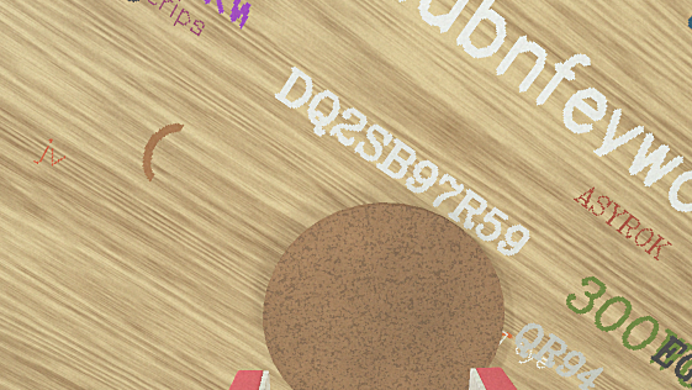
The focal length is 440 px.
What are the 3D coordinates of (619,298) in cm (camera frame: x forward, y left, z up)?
(18.0, -11.1, -4.2)

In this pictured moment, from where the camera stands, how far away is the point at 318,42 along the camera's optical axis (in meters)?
0.155

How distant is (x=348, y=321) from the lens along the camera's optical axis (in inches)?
6.90

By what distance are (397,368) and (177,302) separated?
95 mm

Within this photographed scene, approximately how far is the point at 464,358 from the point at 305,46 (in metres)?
0.138

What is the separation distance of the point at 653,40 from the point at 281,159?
13.9cm

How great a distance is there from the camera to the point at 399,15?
0.154 meters

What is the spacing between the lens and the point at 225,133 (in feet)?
0.530

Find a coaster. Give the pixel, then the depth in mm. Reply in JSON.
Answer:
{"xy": [383, 312], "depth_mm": 175}

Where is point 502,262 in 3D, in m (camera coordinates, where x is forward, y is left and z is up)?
(0.175, -0.062, -0.027)

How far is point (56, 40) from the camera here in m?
0.153

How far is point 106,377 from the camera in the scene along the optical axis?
18.3 cm

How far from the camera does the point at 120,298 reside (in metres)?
0.175

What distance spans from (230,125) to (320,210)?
0.047m

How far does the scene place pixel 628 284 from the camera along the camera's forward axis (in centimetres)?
17.8
